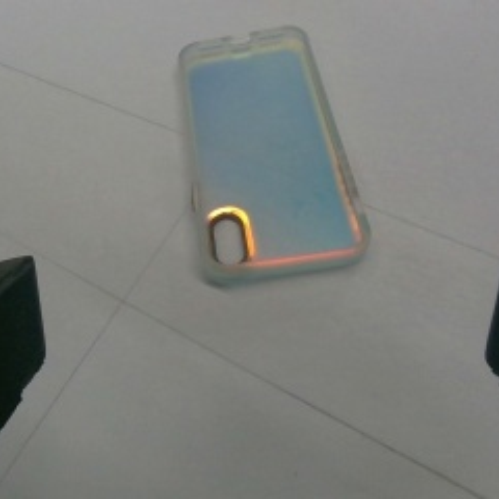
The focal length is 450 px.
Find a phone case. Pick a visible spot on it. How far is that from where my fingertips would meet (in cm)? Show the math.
Where the fingertips would meet: pixel (257, 275), depth ≈ 11.2 cm
Phone case: pixel (271, 156), depth ≈ 23.0 cm
Ahead = object depth - fingertip depth = 23.0 - 11.2 = 11.8 cm
Right of the fingertips ≈ 1.6 cm
Down from the fingertips ≈ -5.3 cm
Distance = sqrt(ahead^2 + right^2 + down^2) = sqrt(11.8^2 + 1.6^2 + (-5.3)^2) = 13.0 cm
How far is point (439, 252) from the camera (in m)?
0.197
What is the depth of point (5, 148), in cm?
25.0
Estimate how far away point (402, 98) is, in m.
0.238
